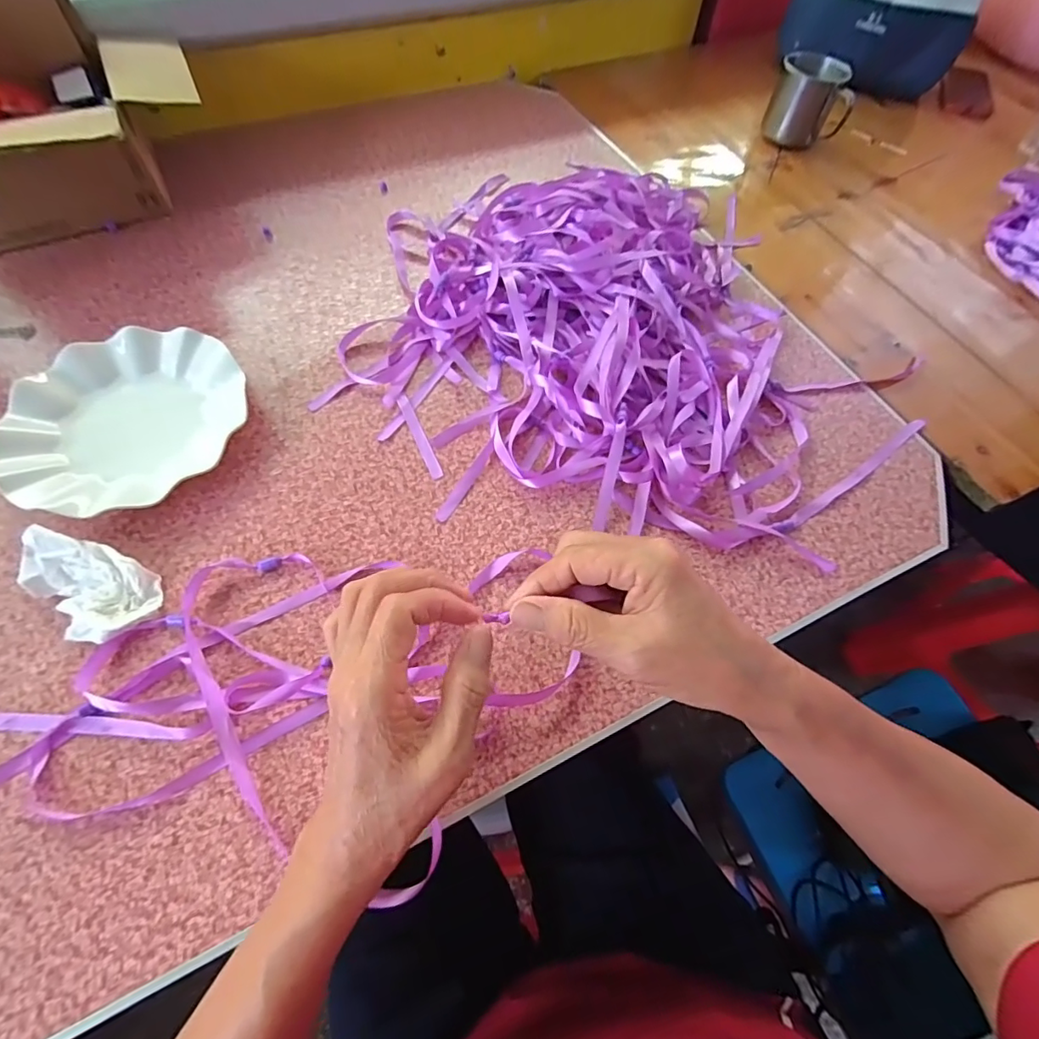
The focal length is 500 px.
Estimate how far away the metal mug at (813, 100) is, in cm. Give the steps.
Edge pixels: (824, 54), (791, 149)
Actual span ≈ 13.7 cm
Span in pixels = √((824 - 791)² + (149 - 54)²) = 101 px
Distance = focal length × actual span / span in pixels = 500 × 13.7 / 101 = 67.8 cm
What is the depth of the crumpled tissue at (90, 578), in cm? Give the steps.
Edge pixels: (19, 563), (162, 606)
Actual span ≈ 10.4 cm
Span in pixels = √((162 - 19)² + (606 - 563)²) = 149 px
Distance = focal length × actual span / span in pixels = 500 × 10.4 / 149 = 34.9 cm
